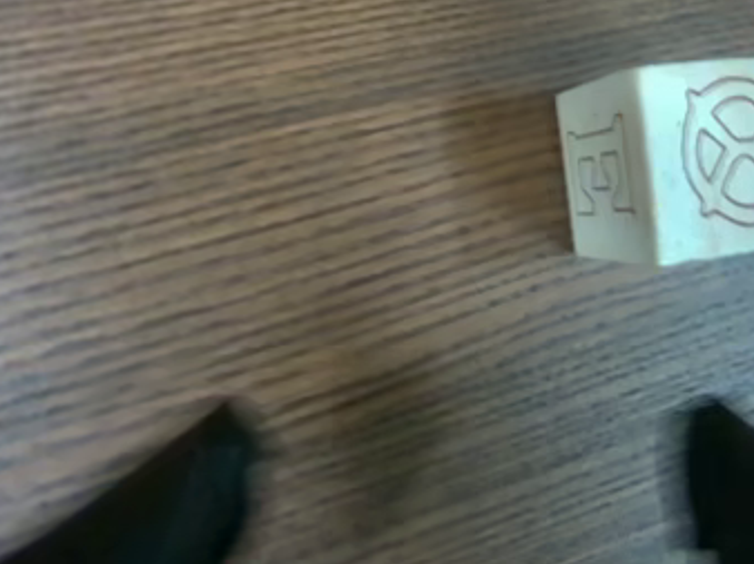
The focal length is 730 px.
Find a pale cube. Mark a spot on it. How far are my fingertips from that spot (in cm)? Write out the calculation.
Where the fingertips would meet: at (469, 433), depth ~ 9.5 cm
Pale cube: at (681, 132), depth ~ 11.0 cm
Ahead = object depth - fingertip depth = 11.0 - 9.5 = 1.5 cm
Right of the fingertips ~ 3.2 cm
Down from the fingertips ~ -4.1 cm
Distance = sqrt(ahead**2 + right**2 + down**2) = sqrt(1.5**2 + 3.2**2 + (-4.1)**2) = 5.4 cm
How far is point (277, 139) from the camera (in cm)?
12.3
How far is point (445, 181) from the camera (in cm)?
13.1
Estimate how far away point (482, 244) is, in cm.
13.3
